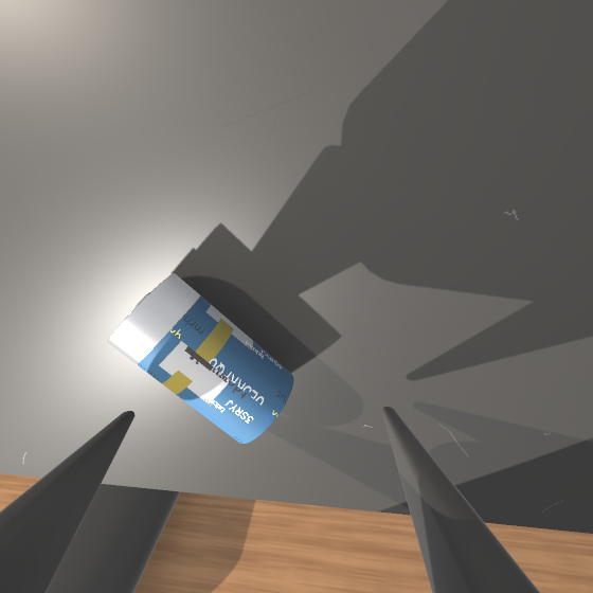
**Where along the depth axis is the spot at (295,186), counting from the camera?
a: 165 mm
b: 115 mm
c: 237 mm
d: 80 mm**
b

**What's the distance to the spot at (27,106) from the camera position?
a: 616 mm
b: 353 mm
c: 202 mm
d: 115 mm**
d

**Work out how far the battery seen at (204,359) is from the spot at (295,186).
a: 127 mm
b: 65 mm**
b

**Is the battery seen at (204,359) located more distant from the camera compared to the spot at (518,411)?
a: Yes
b: No**
b

**Report the depth value at the spot at (17,144).
a: 215 mm
b: 122 mm**
b

**For this image, is the camera closer to the spot at (474,376) or not, when compared with the spot at (533,573)?
a: No
b: Yes**
b

**Work out how far the spot at (143,392) is from the camera's viewpoint.
a: 247 mm
b: 168 mm**
b

